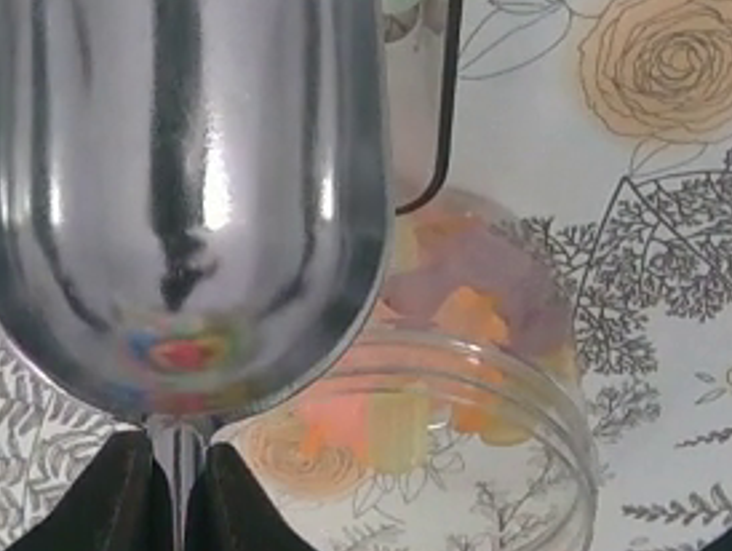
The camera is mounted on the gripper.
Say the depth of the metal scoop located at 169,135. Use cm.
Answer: That's 11.8 cm.
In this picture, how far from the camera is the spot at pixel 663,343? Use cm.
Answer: Somewhere near 27.1 cm.
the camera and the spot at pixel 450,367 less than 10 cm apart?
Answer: no
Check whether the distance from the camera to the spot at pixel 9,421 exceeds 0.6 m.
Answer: no
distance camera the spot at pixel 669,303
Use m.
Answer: Its depth is about 0.264 m.
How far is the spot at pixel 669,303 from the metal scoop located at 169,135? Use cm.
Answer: Around 17.4 cm.
